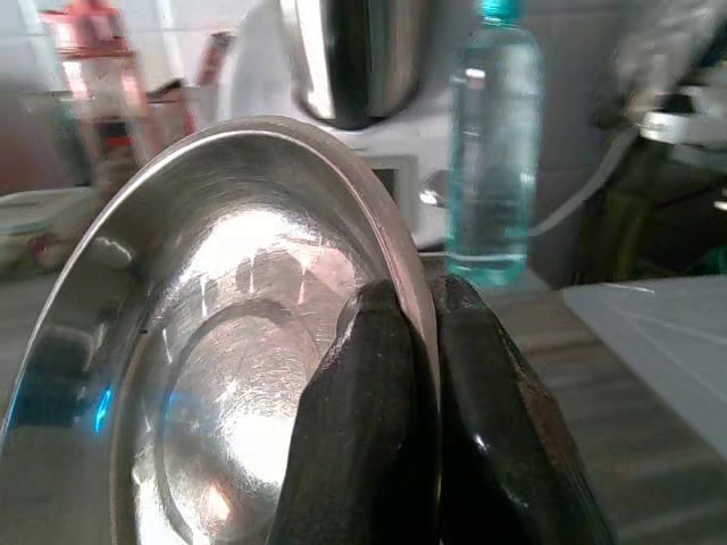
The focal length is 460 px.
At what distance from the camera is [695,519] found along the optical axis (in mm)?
197

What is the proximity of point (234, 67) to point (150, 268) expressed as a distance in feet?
1.397

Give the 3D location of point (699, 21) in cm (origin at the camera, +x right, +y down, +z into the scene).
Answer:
(36.2, -26.7, 50.5)

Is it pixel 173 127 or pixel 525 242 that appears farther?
pixel 173 127

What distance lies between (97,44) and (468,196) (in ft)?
1.428

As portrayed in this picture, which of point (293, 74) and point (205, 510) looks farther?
point (293, 74)

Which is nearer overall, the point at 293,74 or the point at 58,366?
the point at 58,366

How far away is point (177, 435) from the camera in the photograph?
16.3 cm

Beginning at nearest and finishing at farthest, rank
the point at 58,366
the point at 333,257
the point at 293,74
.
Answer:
the point at 333,257
the point at 58,366
the point at 293,74

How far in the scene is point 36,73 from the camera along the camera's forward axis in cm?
67.5

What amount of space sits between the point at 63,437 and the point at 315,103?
1.367ft

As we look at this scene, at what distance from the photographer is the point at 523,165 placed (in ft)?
1.215

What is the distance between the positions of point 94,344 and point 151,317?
0.072 feet

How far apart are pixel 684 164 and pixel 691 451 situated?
42.0 centimetres

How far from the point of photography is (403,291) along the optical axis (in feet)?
0.259

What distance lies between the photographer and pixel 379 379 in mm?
62

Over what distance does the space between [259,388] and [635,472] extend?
0.623 feet

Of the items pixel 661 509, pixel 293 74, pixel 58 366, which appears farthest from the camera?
pixel 293 74

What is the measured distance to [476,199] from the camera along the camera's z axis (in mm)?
384

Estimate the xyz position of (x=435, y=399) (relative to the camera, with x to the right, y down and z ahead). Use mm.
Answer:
(10, 20, 69)

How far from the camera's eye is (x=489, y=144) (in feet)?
1.179

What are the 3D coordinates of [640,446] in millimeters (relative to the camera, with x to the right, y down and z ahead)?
(140, 92, 234)

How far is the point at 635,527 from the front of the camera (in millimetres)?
194
